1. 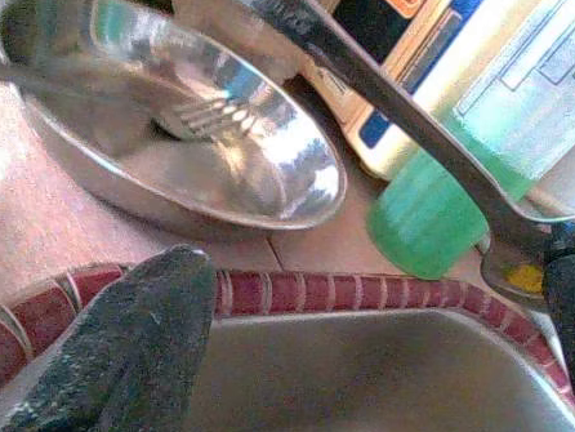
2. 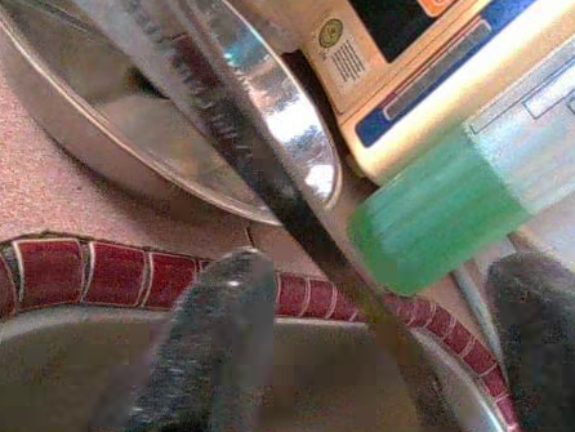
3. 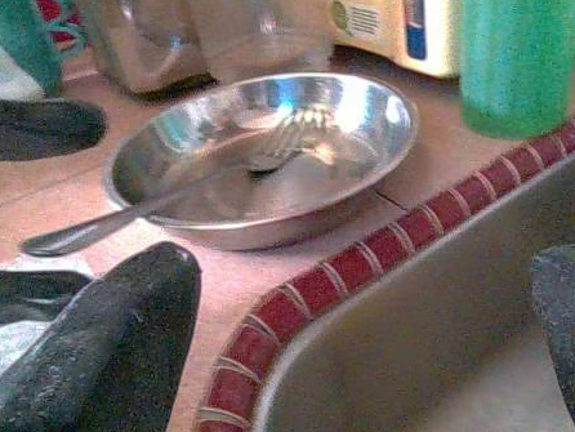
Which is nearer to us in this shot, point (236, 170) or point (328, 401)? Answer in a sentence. Point (236, 170) and point (328, 401) differ in depth, and the closer of them is point (328, 401).
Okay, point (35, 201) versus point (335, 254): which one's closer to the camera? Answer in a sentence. Of point (35, 201) and point (335, 254), the camera is closer to point (335, 254).
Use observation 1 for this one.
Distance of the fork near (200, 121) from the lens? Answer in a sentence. Looking through the camera, the fork near (200, 121) is about 11.1 inches away.
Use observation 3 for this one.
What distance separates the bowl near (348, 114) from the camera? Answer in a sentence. The distance from the camera to the bowl near (348, 114) is 12.0 inches.
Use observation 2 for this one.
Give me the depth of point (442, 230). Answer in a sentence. The range from the camera to point (442, 230) is 9.9 inches.
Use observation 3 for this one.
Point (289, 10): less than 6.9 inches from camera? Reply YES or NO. NO
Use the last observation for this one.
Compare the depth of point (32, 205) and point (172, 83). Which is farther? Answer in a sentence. Of point (32, 205) and point (172, 83), the more distant from the viewpoint is point (172, 83).
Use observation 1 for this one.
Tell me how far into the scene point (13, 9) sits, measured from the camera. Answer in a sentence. From the lens, point (13, 9) is about 8.3 inches away.
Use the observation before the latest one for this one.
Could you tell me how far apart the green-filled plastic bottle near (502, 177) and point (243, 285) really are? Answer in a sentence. The real-world distance between the green-filled plastic bottle near (502, 177) and point (243, 285) is approximately 7.4 inches.
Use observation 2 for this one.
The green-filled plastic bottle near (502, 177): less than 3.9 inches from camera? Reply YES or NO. NO
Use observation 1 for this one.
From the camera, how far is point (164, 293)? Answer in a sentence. Point (164, 293) has a depth from the camera of 3.0 inches.
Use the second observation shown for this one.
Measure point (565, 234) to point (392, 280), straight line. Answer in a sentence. The segment joining point (565, 234) and point (392, 280) has a length of 7.5 inches.
